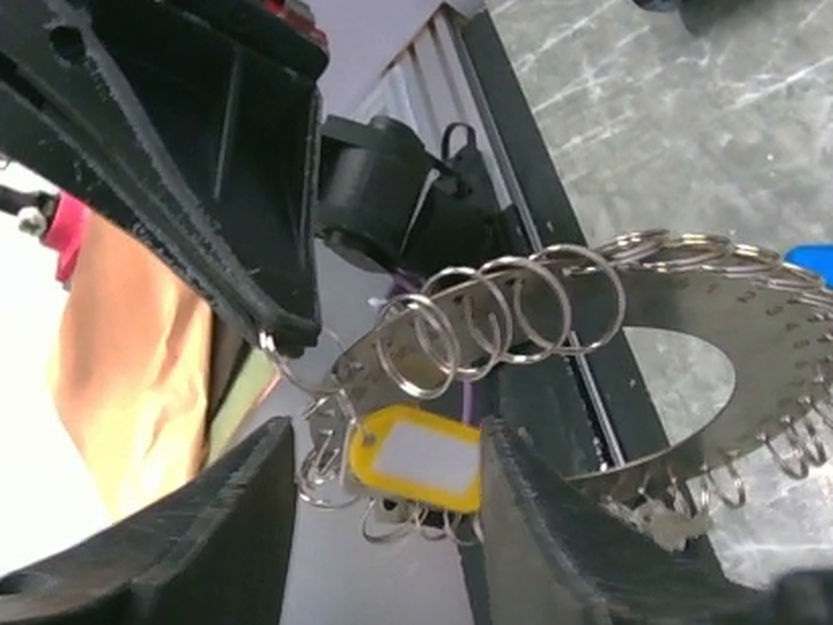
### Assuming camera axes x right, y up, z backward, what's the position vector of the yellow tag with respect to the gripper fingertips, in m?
(0.007, -0.011, -0.049)

